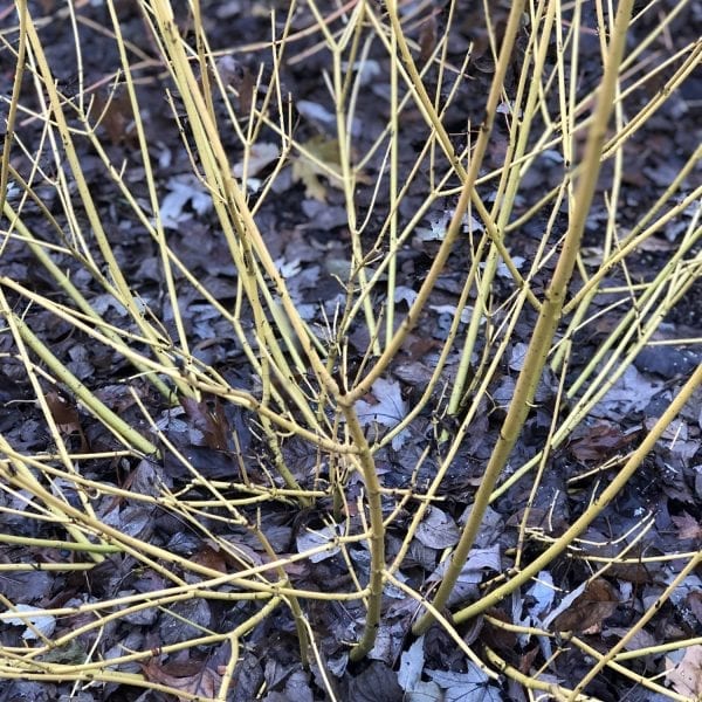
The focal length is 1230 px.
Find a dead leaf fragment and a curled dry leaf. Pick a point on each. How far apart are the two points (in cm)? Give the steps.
Dead leaf fragment: at (184, 678), depth ≈ 117.0 cm
Curled dry leaf: at (587, 608), depth ≈ 120.9 cm
Difference in the image plane ≈ 39.5 cm
Depth difference = 120.9 − 117.0 = 3.9 cm
Straight-line distance = √(difference in the image plane² + depth difference²) = √(39.5² + 3.9²) = 39.7 cm
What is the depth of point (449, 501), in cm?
130.6
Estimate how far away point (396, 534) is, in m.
1.296
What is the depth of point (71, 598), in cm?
125.5
